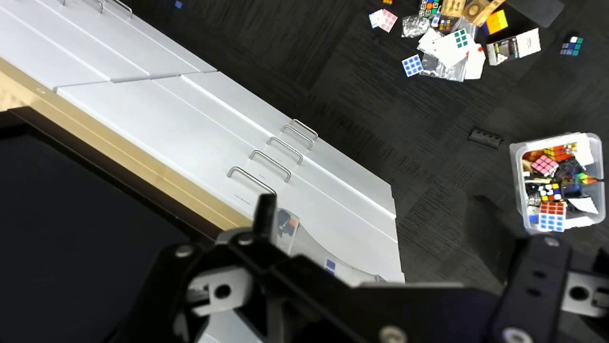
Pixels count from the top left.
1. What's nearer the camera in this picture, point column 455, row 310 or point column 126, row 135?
point column 455, row 310
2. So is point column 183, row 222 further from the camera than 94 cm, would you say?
no
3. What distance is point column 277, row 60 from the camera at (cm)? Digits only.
137.3
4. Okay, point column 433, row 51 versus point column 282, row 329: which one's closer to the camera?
point column 282, row 329
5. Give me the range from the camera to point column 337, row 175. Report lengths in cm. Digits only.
107.9
